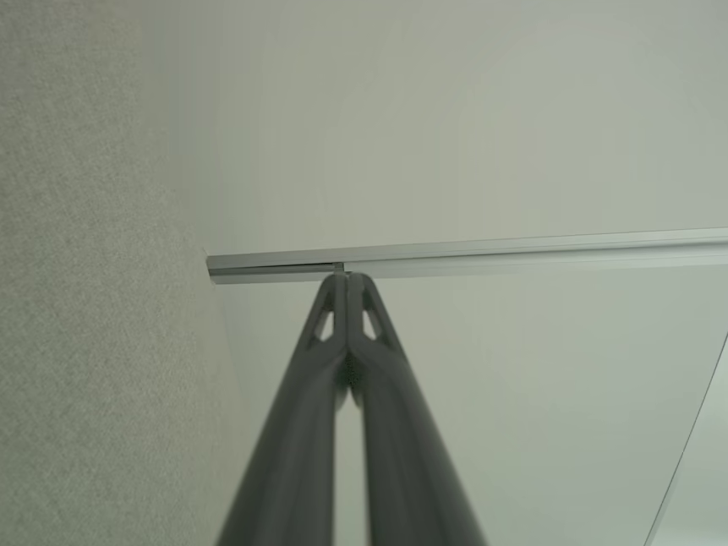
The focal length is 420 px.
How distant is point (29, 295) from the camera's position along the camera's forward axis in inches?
7.61

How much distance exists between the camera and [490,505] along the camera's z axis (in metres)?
1.052

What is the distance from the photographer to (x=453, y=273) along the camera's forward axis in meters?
0.763

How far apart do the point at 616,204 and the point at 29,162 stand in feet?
2.534

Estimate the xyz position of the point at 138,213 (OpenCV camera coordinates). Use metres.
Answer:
(-0.162, -0.043, 0.294)

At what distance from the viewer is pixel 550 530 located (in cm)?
104.7

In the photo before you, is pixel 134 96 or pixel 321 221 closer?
pixel 134 96

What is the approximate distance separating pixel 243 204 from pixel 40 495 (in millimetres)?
554

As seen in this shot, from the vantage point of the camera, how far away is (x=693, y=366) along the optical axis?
0.846 m

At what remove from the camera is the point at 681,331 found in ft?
2.665

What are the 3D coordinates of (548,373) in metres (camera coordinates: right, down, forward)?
(0.378, 0.205, 0.865)

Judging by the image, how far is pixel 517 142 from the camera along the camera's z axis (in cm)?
64.7

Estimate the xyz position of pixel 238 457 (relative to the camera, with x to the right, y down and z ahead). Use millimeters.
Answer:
(-138, 203, 461)

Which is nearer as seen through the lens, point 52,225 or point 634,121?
point 52,225

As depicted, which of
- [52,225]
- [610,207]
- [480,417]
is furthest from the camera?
[480,417]

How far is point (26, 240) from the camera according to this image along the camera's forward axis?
0.193m

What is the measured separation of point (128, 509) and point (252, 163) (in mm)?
522

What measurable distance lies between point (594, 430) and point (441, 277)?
53.5 cm

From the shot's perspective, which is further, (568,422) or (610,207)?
(568,422)

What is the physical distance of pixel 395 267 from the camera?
0.758m

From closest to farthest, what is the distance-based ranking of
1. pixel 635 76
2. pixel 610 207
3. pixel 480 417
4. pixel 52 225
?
pixel 52 225 < pixel 635 76 < pixel 610 207 < pixel 480 417

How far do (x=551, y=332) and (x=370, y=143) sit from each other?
0.507 meters

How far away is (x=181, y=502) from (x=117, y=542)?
8.1cm
